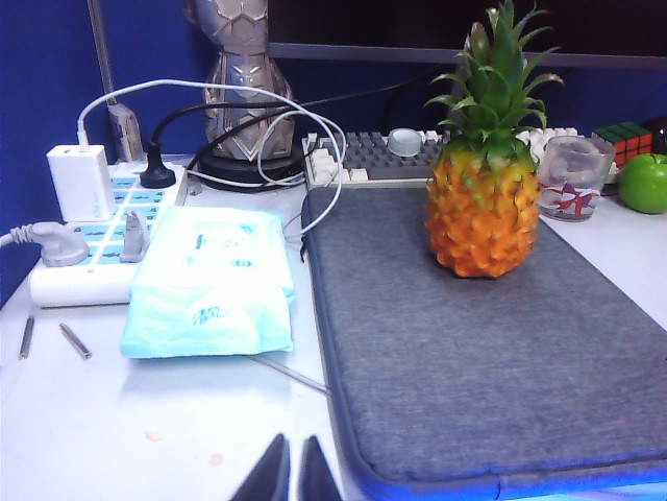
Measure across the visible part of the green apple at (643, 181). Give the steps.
Actual size ≈ 7.6 cm
Edges: (643, 153), (643, 211)
Size in the image = 211 − 153 = 58 px
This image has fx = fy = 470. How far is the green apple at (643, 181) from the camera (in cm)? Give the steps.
Distance from the camera = focal length × actual size ÷ size in the image = 470 × 7.6 ÷ 58 = 61.6 cm
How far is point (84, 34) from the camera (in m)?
0.61
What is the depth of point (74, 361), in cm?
35.3
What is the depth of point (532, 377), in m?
0.32
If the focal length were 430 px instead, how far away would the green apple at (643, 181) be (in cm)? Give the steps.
Distance from the camera = focal length × actual size ÷ size in the image = 430 × 7.6 ÷ 58 = 56.3 cm
